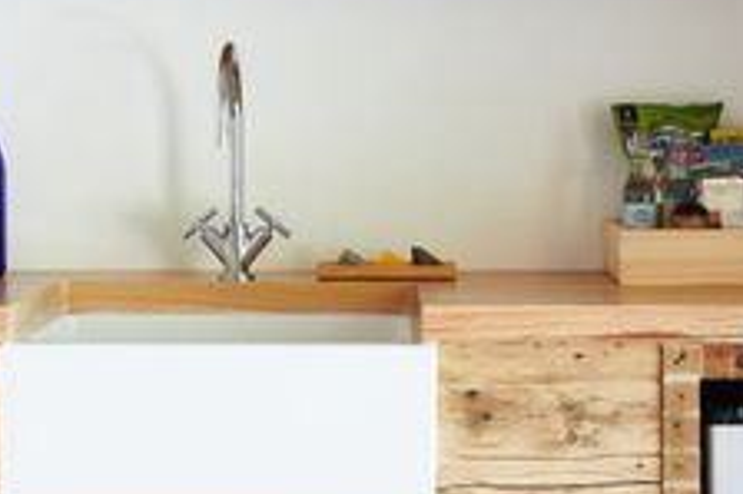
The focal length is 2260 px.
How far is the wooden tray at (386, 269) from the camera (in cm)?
346.7
